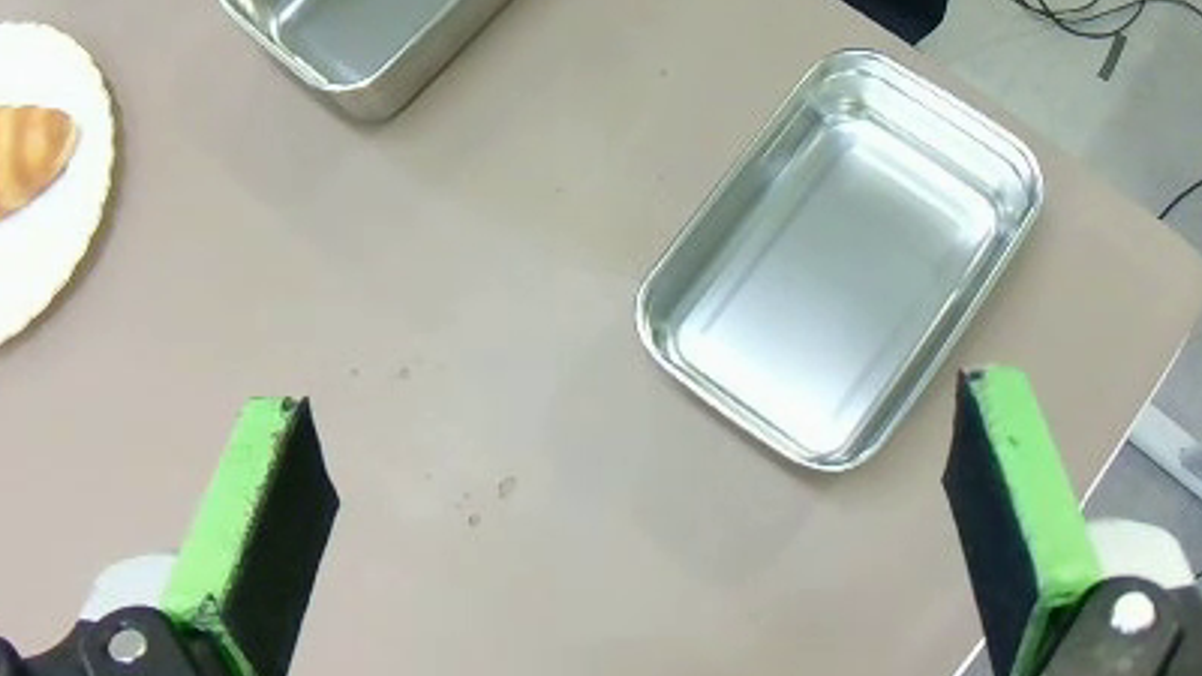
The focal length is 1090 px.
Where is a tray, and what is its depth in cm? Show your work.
Location: (815, 292)
Opposite edges: (729, 174), (955, 339)
Size in the image = sqrt((955 - 729)^2 + (339 - 174)^2) = 280 px
True size ≈ 13.7 cm
Distance from the camera = focal length * true size / size in the image = 1090 * 13.7 / 280 = 53.3 cm
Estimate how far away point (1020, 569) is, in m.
0.104
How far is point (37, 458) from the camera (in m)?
0.526
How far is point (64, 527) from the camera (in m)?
0.510
